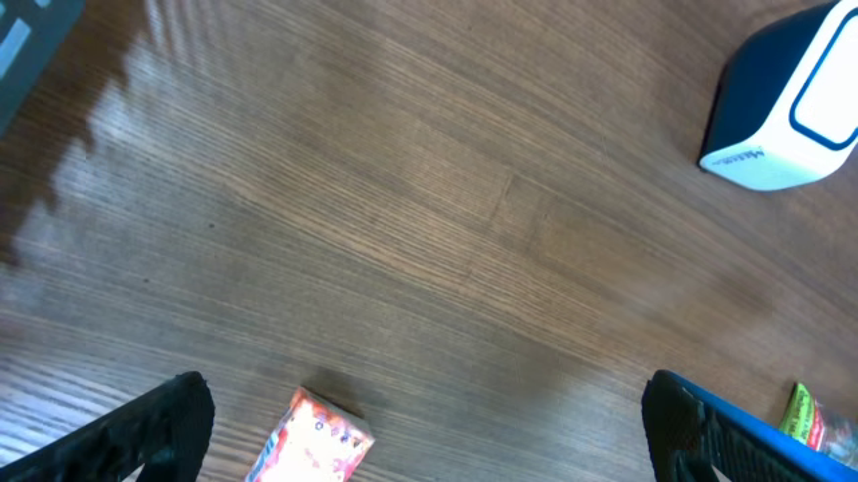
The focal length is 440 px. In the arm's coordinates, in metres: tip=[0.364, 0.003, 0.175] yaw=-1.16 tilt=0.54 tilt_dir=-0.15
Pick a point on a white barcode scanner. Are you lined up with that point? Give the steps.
White barcode scanner: at (782, 131)
Going straight down, the gripper lands at: (336, 292)
Offset right in the picture ≈ 0.305 m
Offset up in the picture ≈ 0.115 m
Picture right, in the arm's axes = (cos(yaw), sin(yaw)) = (cos(-1.16), sin(-1.16)) = (0.399, -0.917)
Picture up, in the arm's axes = (-sin(yaw), cos(yaw)) = (0.917, 0.399)
Move = offset right * picture right + offset up * picture up = 0.305 * (0.399, -0.917) + 0.115 * (0.917, 0.399) = (0.227, -0.234) m
Target = tip + move = (0.364, 0.003) + (0.227, -0.234) = (0.591, -0.231) m
Length of the move = sqrt(0.227^2 + (-0.234)^2) = 0.326 m
Lined up (within 0.02 m)? 0.326 >= 0.02, so no
